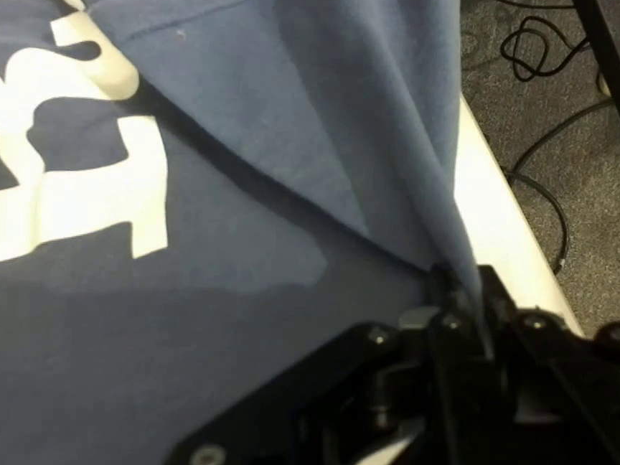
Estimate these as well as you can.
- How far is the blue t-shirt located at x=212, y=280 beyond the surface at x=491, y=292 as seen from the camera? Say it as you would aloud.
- seventy-eight millimetres
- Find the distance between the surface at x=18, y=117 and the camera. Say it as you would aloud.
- two hundred thirty millimetres
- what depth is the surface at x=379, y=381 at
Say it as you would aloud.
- one hundred fifteen millimetres
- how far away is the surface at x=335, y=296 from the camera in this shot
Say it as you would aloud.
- two hundred twenty-two millimetres
